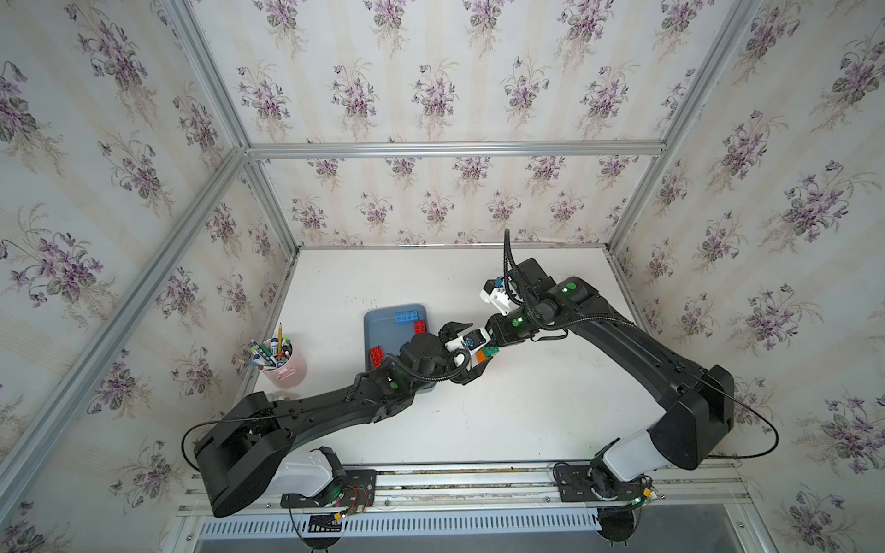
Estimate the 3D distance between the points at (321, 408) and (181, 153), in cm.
67.9
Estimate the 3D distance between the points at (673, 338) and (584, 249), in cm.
41.7
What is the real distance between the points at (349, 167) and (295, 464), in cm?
82.8
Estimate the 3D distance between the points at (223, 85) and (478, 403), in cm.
102.5
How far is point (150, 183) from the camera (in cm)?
67.6
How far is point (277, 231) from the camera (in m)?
1.17
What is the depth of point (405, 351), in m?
0.59
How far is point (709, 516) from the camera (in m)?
0.72
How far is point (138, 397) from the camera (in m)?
0.65
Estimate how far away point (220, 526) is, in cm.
70.7
